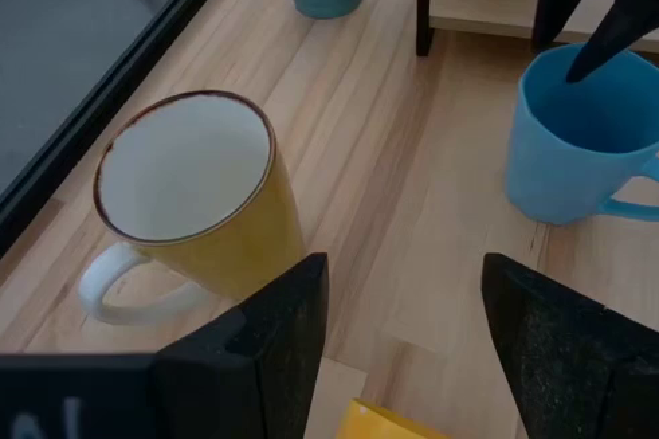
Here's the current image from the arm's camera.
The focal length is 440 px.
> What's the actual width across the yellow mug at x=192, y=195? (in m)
Roughly 0.090 m.
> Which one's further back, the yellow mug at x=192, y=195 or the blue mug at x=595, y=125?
The blue mug.
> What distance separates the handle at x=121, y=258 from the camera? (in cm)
Roughly 21.3 cm.
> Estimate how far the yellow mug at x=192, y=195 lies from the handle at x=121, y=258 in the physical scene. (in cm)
Roughly 4.7 cm.
